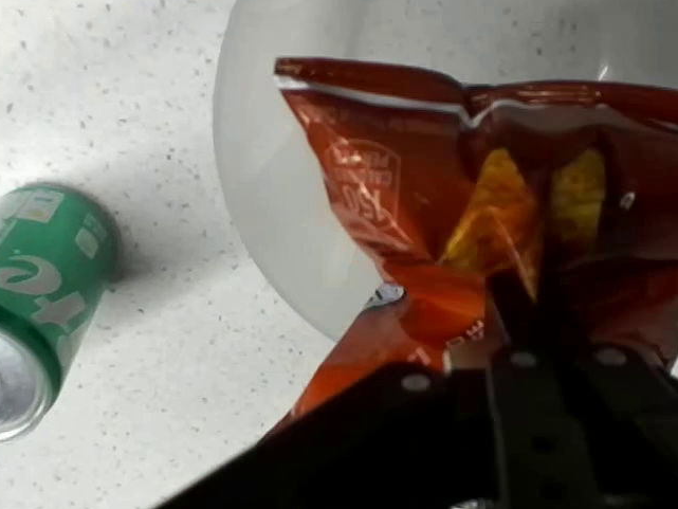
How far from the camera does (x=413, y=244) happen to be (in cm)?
15.4

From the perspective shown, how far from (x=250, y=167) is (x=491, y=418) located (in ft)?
0.721

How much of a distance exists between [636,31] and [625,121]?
18.1 cm

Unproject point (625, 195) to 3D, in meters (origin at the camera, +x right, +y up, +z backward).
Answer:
(0.056, 0.012, -0.148)

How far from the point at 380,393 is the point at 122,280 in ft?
0.872

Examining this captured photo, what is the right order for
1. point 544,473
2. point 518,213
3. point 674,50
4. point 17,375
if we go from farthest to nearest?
point 674,50 → point 17,375 → point 518,213 → point 544,473

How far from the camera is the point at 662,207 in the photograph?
0.148 metres

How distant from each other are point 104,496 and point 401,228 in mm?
339

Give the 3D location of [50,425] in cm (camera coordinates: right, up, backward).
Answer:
(-14.7, -8.7, -40.5)

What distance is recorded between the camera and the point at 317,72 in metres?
0.152

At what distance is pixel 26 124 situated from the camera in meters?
0.324

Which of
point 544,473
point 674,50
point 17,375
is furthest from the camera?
point 674,50

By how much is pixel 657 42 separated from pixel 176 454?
307 millimetres

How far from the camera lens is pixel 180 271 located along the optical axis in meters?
0.361

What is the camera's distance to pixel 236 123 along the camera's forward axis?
0.307 metres

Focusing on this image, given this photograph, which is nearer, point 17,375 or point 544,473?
point 544,473

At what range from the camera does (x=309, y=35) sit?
292 mm

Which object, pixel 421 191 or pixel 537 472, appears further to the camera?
pixel 421 191

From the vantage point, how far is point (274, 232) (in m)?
0.317

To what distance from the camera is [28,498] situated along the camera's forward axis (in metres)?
0.429

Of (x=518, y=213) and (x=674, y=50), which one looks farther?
(x=674, y=50)

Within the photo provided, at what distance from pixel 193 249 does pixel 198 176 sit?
1.43 inches

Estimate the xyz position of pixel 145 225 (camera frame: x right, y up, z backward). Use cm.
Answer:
(-8.5, 1.3, -34.9)
